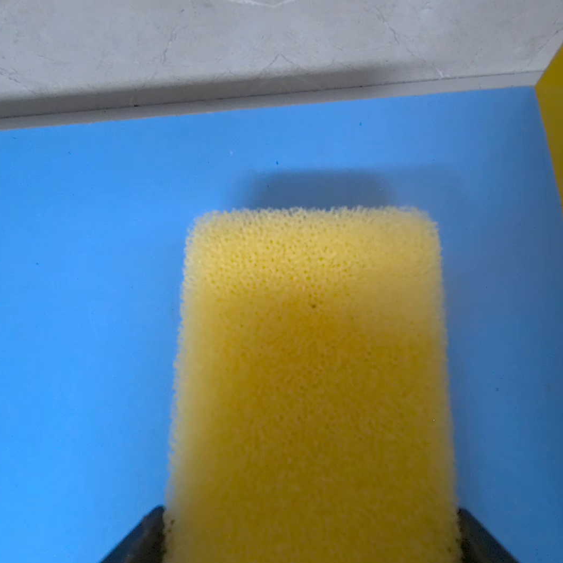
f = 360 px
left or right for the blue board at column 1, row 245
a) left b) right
a
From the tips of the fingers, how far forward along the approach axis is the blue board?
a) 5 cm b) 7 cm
b
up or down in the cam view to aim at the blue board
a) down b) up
b
